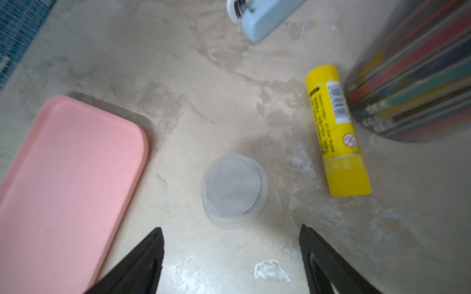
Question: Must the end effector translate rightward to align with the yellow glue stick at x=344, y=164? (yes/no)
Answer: Yes

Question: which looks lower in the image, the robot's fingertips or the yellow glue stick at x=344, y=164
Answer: The robot's fingertips

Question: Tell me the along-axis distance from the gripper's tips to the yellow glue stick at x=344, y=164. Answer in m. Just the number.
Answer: 0.038

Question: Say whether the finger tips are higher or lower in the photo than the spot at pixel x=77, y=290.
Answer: Higher

